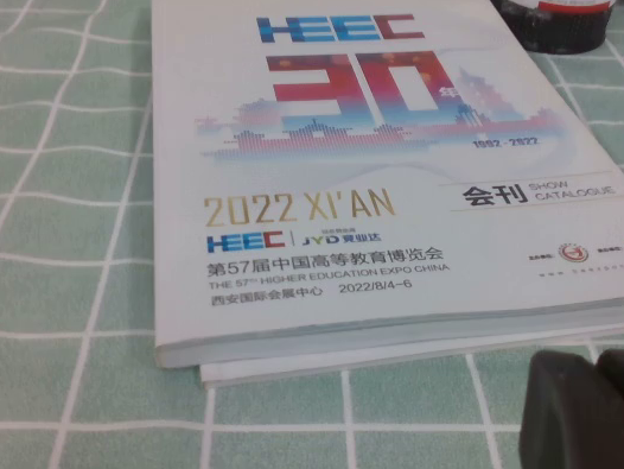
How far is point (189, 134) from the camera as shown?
362 millimetres

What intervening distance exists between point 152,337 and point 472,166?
175 millimetres

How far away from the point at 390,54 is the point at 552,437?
365 mm

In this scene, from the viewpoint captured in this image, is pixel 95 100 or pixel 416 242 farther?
pixel 95 100

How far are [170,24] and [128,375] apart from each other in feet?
0.864

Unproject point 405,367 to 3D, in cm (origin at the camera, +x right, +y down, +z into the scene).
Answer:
(3.6, 5.2, 27.7)

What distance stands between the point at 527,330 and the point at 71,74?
303mm

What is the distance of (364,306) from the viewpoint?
0.277 m

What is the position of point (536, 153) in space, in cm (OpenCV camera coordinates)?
(11.3, -4.1, 36.4)

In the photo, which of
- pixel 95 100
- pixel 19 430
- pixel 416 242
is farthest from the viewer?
pixel 95 100

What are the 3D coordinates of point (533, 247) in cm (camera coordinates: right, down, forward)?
(9.5, 0.6, 31.0)

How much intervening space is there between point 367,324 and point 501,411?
58 millimetres

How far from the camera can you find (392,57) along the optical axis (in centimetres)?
43.5

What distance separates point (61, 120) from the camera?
395 mm

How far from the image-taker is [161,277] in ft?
0.935

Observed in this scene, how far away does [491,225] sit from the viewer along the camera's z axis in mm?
320

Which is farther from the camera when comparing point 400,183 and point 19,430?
point 400,183

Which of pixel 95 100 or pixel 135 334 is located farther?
pixel 95 100

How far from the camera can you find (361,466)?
24.4 centimetres

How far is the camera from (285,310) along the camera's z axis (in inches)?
10.77

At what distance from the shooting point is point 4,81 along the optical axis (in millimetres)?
423

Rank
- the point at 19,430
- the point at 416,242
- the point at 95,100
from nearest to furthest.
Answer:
the point at 19,430, the point at 416,242, the point at 95,100

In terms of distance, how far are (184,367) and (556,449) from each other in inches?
7.58
